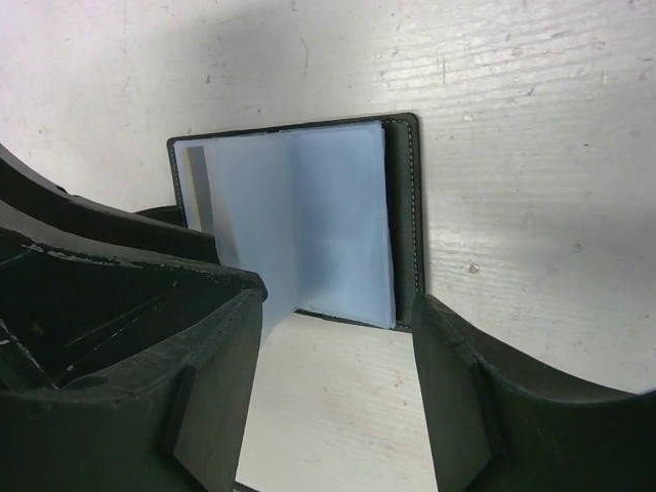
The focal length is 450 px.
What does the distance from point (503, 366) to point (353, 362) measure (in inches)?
6.91

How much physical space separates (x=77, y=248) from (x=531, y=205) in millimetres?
169

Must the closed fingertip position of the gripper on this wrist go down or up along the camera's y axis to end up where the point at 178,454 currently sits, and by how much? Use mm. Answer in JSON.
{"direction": "down", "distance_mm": 17}

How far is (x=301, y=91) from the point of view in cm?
21.9

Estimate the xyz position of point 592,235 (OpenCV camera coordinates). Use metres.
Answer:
(0.105, -0.004, 0.171)

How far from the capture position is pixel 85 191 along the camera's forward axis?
33.6cm

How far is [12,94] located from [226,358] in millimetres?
360

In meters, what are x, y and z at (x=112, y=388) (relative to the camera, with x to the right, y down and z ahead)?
(-0.032, 0.022, 0.068)

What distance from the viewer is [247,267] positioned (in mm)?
219

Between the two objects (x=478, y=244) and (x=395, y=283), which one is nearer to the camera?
(x=478, y=244)

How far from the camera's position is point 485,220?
0.627ft

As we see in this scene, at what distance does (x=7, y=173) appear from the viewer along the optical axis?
0.173 metres

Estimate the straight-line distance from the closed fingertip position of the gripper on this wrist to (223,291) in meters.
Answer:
0.051

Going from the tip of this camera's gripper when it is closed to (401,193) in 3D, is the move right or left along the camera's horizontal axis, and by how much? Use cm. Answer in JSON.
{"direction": "right", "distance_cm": 3.1}

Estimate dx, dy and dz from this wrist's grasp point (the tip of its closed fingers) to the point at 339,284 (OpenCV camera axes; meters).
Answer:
(0.004, 0.002, 0.083)

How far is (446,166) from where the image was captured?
19.3 centimetres

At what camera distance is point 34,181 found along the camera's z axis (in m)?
0.178

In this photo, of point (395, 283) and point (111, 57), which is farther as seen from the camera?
point (111, 57)

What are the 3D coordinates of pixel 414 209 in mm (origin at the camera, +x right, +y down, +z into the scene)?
(40, -17, 204)

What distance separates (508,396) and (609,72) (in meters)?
0.143

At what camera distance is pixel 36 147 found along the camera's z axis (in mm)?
353

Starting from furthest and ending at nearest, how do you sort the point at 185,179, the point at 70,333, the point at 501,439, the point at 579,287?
the point at 185,179, the point at 579,287, the point at 70,333, the point at 501,439

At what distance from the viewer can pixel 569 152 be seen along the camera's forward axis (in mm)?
167

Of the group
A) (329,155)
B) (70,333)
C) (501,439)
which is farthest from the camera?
(329,155)

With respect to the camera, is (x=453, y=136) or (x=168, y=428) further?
(x=453, y=136)

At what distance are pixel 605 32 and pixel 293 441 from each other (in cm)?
27.8

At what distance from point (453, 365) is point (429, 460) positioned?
7.01 inches
